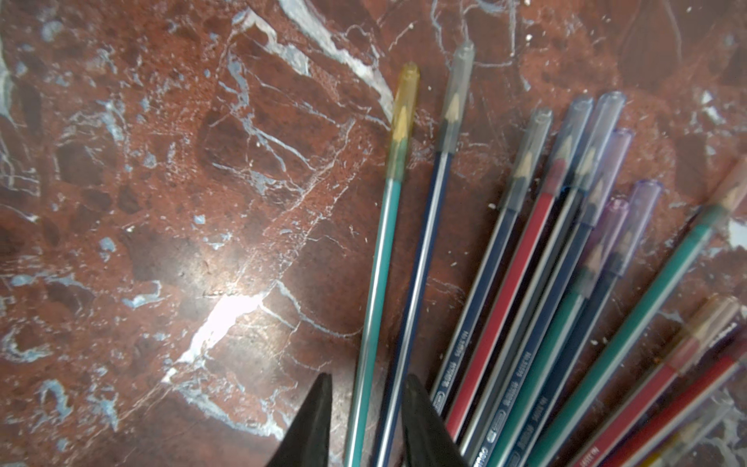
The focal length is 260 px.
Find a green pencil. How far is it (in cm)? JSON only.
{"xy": [577, 406], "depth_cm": 12.7}
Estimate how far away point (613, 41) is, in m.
0.13
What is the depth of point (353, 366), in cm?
12.0
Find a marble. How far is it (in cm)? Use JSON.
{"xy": [195, 122], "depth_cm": 11.1}
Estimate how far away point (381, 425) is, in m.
0.12
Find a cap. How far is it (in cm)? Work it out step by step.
Position in the image: (457, 86)
Endpoints: (445, 151), (466, 40)
Size in the image = sqrt((466 - 445)^2 + (151 - 40)^2) = 113 px
Real size ≈ 5.1 cm
Depth = focal length * real size / size in the image = 260 * 5.1 / 113 = 11.7 cm
